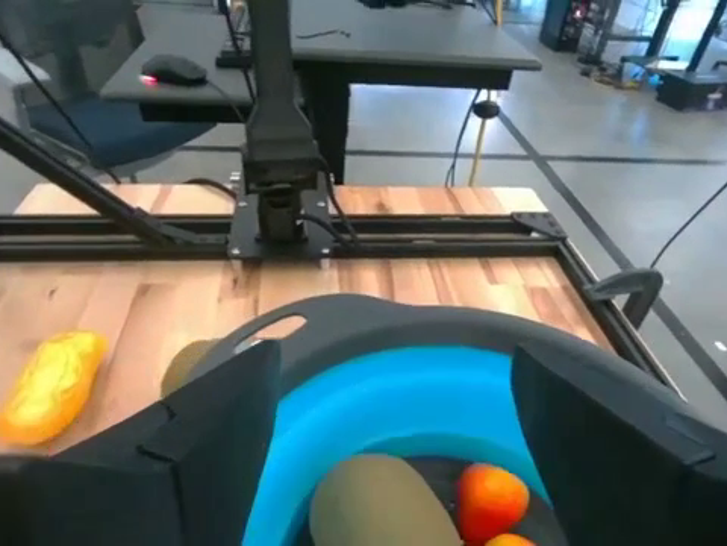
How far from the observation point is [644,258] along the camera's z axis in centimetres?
218.4

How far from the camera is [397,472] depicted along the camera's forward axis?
0.656 feet

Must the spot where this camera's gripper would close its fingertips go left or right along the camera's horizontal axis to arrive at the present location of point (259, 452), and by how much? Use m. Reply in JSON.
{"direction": "left", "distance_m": 0.029}

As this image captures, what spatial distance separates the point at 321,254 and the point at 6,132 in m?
0.346

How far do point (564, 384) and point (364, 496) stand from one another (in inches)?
5.02

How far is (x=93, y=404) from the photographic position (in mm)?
430

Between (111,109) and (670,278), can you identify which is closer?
(111,109)

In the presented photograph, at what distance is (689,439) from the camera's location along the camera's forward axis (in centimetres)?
6.4

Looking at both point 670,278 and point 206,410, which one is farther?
point 670,278

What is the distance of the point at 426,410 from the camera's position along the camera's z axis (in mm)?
220

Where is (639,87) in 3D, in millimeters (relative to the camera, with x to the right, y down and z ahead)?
(2316, -1555, 4094)

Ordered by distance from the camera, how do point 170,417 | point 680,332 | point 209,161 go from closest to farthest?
point 170,417 < point 680,332 < point 209,161

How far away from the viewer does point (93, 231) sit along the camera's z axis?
0.599 metres

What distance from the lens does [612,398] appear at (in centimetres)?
7.7

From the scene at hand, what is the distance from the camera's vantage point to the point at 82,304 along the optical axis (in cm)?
52.5

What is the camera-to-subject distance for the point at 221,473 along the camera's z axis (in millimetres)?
72

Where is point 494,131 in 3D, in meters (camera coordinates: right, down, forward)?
(0.847, -0.917, 3.174)

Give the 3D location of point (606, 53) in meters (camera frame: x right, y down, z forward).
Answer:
(2.197, -1.979, 4.416)

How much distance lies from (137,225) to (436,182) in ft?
7.099

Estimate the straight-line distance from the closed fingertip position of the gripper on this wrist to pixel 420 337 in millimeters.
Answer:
106

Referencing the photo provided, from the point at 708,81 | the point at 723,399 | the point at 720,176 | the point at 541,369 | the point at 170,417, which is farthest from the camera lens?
the point at 708,81

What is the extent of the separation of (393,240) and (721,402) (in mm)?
1543

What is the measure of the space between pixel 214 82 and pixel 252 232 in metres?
0.422

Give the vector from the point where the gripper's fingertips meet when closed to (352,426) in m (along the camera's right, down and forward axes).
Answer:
(-0.014, 0.047, 0.100)

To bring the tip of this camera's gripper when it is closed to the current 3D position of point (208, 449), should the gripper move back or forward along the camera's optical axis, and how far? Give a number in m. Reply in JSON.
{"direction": "back", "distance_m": 0.042}

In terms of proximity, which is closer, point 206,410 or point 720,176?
point 206,410

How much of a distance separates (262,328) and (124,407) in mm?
300
